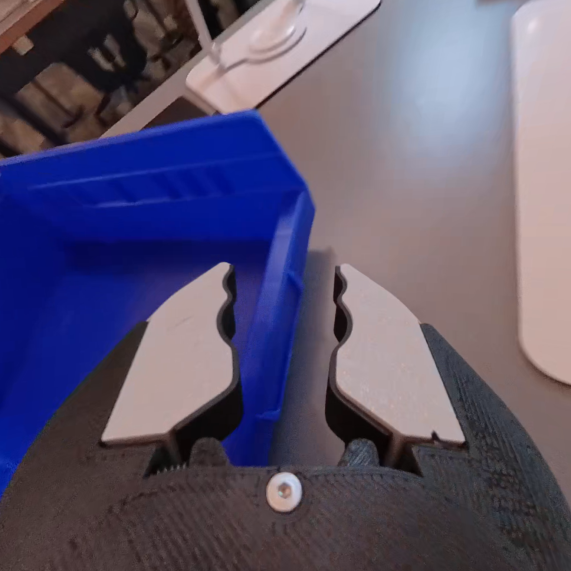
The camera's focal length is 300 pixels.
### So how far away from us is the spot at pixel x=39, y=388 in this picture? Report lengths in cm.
26.5 centimeters

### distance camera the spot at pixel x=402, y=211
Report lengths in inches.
8.5 inches

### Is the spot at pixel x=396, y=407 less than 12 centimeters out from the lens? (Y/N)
Y

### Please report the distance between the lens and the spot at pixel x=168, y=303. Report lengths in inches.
4.0 inches

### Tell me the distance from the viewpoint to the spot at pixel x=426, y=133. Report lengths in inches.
9.4 inches

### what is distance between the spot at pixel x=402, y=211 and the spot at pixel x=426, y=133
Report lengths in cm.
7.6 centimeters

